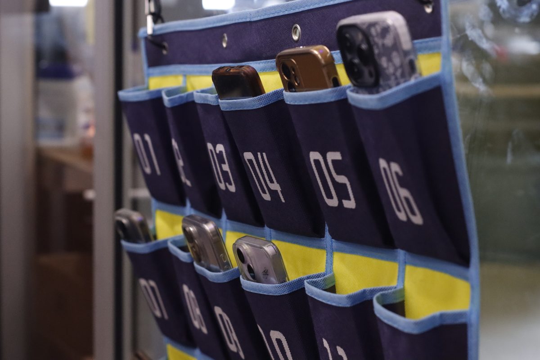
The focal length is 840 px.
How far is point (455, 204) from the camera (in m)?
0.74
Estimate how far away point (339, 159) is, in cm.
81.3
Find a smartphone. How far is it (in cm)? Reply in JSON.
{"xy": [377, 50], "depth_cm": 73.8}
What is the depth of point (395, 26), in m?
0.73
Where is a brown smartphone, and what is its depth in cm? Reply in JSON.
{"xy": [307, 68], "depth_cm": 82.8}
